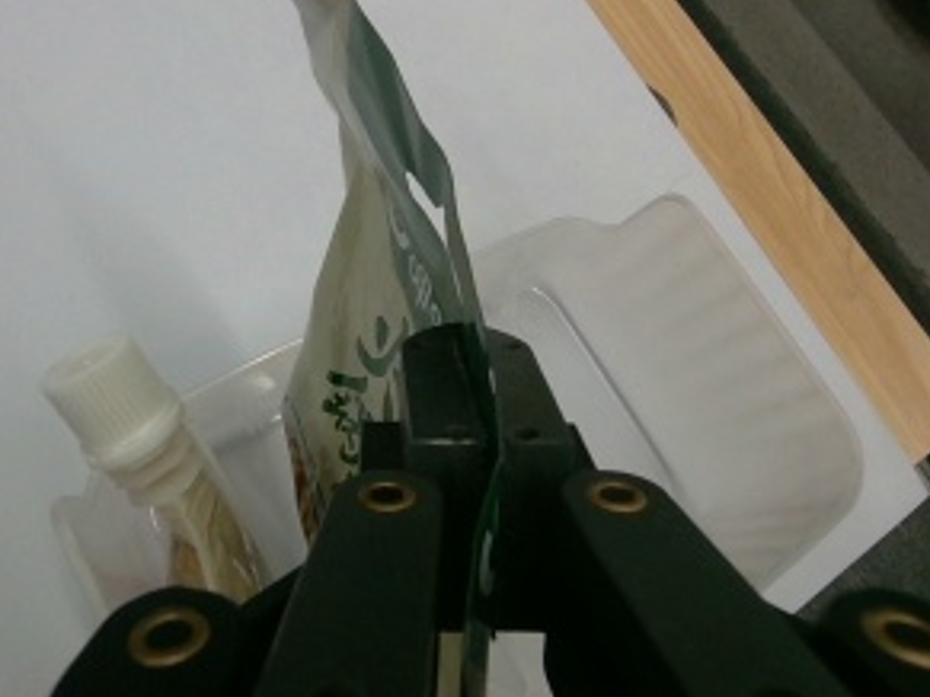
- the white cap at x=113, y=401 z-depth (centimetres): 11.1
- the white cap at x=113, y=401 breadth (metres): 0.016
